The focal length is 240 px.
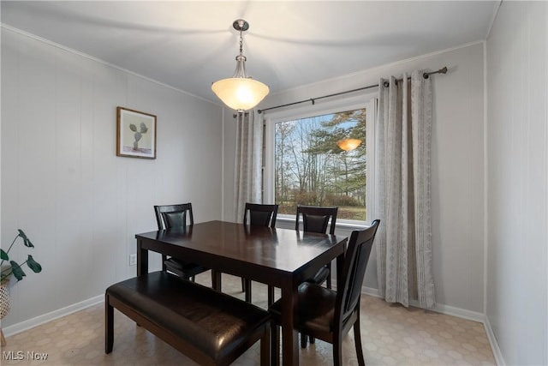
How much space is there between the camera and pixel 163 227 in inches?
101

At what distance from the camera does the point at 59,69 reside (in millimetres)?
2238

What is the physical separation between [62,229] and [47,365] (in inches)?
43.3

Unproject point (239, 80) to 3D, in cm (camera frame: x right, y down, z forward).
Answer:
(-24, -71, 167)

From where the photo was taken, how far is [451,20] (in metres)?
1.87

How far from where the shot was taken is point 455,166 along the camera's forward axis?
224 centimetres

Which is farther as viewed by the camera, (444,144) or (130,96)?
(130,96)

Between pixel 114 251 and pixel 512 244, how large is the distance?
3.37 metres

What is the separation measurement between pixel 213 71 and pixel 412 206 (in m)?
2.53

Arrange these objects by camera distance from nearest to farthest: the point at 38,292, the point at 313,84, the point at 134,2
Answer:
the point at 134,2
the point at 38,292
the point at 313,84

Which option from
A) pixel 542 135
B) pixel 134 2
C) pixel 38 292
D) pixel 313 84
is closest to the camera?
pixel 542 135

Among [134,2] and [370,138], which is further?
[370,138]

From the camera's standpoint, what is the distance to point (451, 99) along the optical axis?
2264 millimetres

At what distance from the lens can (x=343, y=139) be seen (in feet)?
9.83

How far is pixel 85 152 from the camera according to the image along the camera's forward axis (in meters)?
2.39

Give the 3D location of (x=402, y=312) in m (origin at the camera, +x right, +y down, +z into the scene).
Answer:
(1.21, 1.22, 2.29)

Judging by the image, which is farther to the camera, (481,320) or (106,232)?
(106,232)

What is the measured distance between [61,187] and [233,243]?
69.3 inches

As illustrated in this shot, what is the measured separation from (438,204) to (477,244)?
0.44 meters

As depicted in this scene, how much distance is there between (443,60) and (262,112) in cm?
213

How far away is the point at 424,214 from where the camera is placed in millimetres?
2281

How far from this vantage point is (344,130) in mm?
2992

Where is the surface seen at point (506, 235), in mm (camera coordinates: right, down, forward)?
(1501, 337, 1574)
